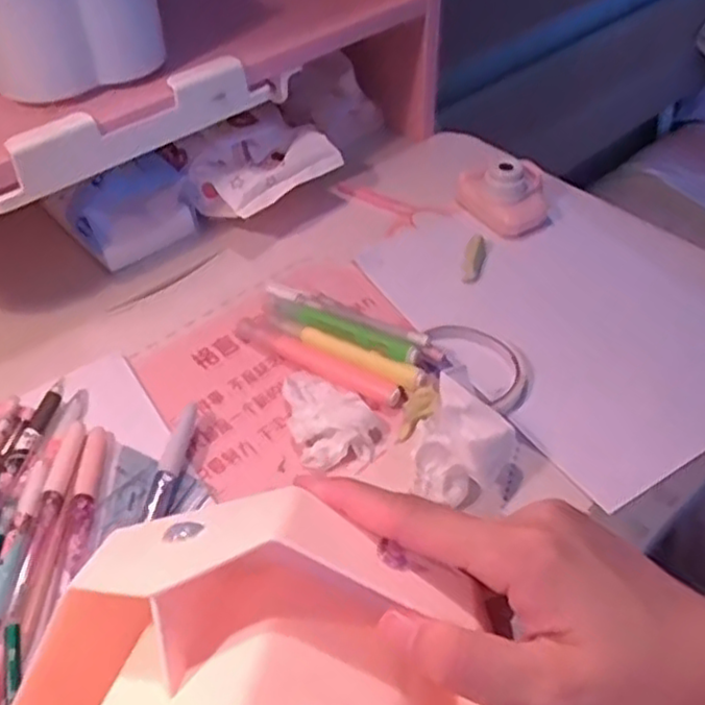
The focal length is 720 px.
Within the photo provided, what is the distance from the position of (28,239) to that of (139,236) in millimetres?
106

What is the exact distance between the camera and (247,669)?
0.692 ft

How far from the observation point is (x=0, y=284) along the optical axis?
1.966 ft

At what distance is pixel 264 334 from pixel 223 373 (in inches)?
1.63

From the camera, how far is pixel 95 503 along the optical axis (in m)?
0.44

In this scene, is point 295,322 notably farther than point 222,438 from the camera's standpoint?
Yes

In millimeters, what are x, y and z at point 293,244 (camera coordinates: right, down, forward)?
(-50, -91, 613)

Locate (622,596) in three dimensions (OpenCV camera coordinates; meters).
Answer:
(0.083, 0.075, 0.224)

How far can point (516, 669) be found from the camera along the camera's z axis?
218mm

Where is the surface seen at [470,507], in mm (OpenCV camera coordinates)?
(71, 93, 434)

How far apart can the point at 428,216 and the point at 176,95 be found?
0.789 ft

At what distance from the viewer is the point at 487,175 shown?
61.4cm

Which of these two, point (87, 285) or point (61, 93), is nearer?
point (61, 93)

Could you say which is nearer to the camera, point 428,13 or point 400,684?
point 400,684

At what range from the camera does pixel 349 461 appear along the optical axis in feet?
1.52

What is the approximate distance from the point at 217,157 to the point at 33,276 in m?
0.18

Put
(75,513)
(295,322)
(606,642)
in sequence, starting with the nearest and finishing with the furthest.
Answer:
1. (606,642)
2. (75,513)
3. (295,322)

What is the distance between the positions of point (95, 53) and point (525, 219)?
35.5cm

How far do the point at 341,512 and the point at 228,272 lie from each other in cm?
37.9

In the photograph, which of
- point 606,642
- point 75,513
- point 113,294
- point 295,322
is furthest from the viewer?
point 113,294

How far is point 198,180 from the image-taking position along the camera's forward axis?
0.61 m

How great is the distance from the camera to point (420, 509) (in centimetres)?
24.5

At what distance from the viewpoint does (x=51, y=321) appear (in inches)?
22.76
